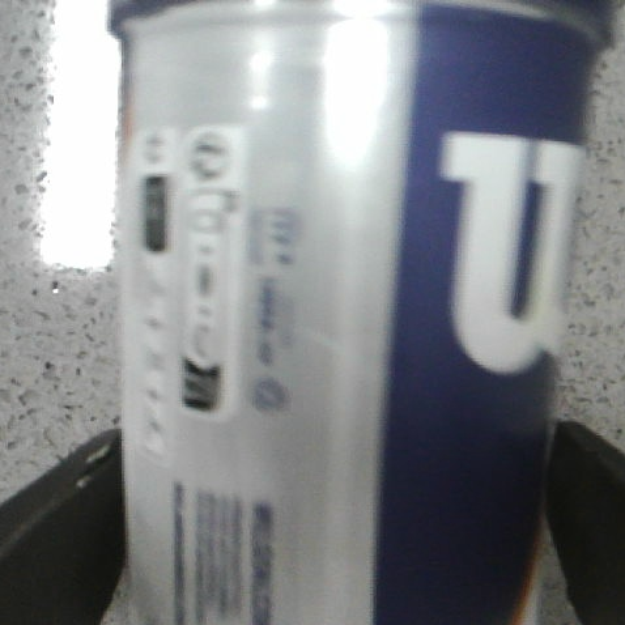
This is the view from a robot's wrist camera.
How much higher or lower than the tool line is the can, as seen by the wrist camera? Answer in a sentence.
Answer:
According to the wrist camera, the can sits relative to the claw's center line at 5.8 centimetres up.
What's the camera's distance to the can? Answer in a sentence.
Answer:
In camera coordinates, the can has a depth of 7.6 centimetres.
